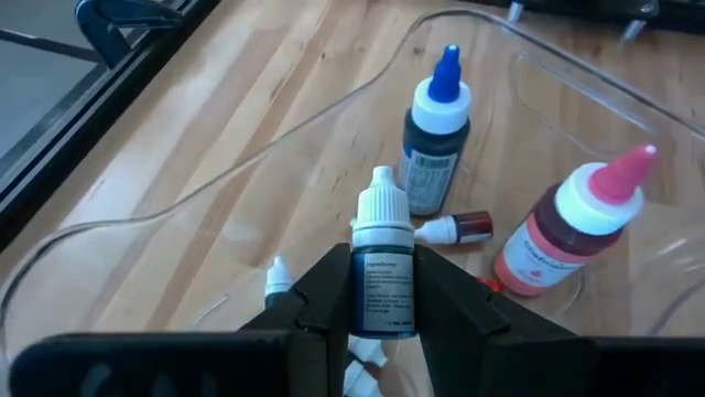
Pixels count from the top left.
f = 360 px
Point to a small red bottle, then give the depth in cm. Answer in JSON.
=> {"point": [457, 227], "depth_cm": 22.1}
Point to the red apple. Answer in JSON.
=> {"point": null}
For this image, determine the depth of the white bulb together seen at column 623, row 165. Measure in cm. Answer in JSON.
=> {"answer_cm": null}
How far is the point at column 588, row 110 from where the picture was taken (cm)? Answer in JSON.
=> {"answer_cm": 28.8}
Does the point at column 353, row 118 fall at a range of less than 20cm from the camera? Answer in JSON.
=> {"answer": false}
